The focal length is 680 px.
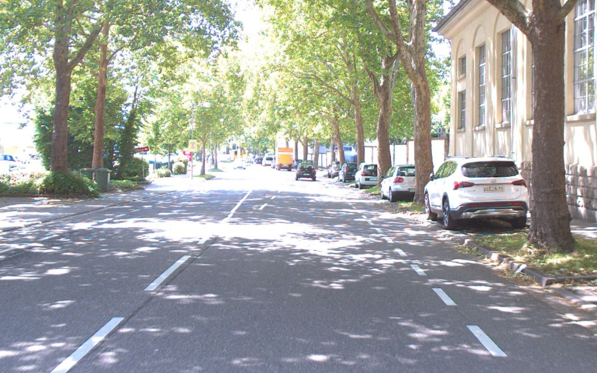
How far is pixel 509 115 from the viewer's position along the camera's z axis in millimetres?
24364

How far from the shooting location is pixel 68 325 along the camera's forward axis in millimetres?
6553

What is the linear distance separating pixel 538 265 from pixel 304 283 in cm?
343

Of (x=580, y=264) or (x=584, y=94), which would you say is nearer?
(x=580, y=264)

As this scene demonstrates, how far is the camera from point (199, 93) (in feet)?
191

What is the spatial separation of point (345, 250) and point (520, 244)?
3085mm

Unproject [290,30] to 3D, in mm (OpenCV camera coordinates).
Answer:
(-460, -7960, 36312)

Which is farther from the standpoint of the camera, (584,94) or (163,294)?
(584,94)

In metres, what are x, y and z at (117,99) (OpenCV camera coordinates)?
(-9.76, -4.52, 37.37)

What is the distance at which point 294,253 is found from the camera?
1146 centimetres

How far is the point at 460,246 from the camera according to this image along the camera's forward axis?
12.8 m

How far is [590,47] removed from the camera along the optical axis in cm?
1718

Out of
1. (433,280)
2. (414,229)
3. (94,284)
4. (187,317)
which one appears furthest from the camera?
(414,229)

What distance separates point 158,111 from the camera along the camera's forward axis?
188 feet

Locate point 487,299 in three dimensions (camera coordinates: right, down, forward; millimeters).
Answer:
(2197, 1253, 7878)

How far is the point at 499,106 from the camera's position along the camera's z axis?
997 inches

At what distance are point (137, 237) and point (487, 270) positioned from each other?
7.08 m

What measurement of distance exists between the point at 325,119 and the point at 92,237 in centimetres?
4848

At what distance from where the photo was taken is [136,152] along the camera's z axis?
47493mm

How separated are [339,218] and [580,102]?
7077mm

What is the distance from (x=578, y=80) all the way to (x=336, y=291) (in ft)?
41.2

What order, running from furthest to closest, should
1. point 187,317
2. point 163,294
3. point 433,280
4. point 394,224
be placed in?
point 394,224, point 433,280, point 163,294, point 187,317

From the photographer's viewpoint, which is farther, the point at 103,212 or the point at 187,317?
the point at 103,212
